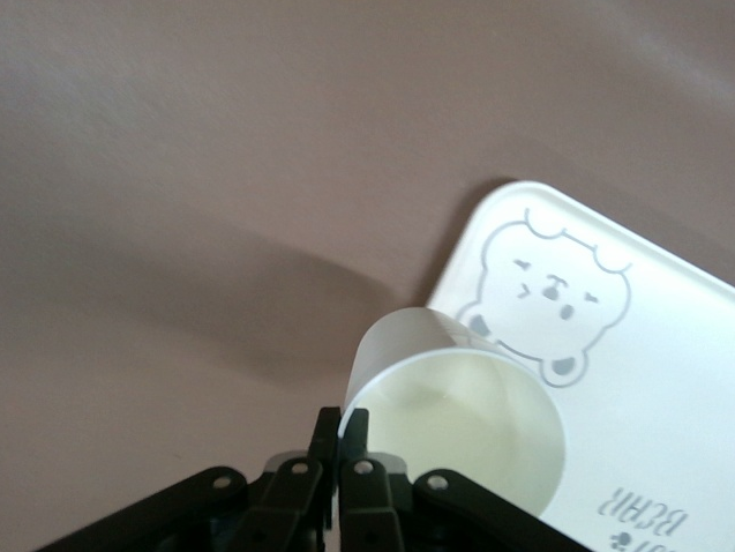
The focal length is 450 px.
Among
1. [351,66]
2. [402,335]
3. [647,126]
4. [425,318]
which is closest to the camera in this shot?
[402,335]

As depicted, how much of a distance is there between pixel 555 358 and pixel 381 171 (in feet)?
0.515

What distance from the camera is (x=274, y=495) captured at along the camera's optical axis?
4.18 inches

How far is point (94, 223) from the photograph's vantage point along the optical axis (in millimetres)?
237

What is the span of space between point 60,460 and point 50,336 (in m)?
0.074

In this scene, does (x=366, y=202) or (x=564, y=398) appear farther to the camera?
(x=564, y=398)

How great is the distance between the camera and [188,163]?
237 mm

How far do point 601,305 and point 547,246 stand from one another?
54 millimetres

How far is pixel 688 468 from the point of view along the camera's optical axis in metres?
0.303

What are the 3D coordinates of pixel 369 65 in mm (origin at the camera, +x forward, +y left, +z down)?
(239, -1, -112)

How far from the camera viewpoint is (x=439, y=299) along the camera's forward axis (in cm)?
26.0

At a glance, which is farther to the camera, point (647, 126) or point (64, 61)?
point (647, 126)

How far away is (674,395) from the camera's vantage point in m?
0.292

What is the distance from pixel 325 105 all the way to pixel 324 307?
111 mm

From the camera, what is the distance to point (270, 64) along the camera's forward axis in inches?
9.17

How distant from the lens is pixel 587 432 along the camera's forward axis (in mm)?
289

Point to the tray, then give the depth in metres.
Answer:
(655,380), 0.288 metres

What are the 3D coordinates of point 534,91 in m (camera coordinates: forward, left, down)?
(0.251, -0.094, -0.104)
